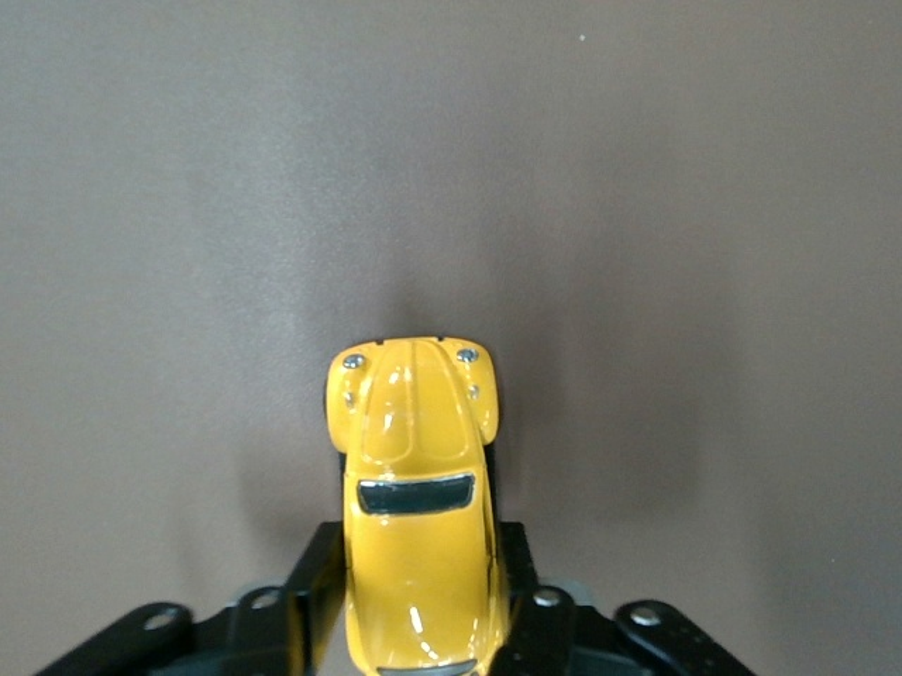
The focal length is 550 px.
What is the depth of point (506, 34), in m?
0.156
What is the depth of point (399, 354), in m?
0.151
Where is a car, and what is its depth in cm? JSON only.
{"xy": [412, 402], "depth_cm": 14.7}
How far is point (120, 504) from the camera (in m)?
0.159
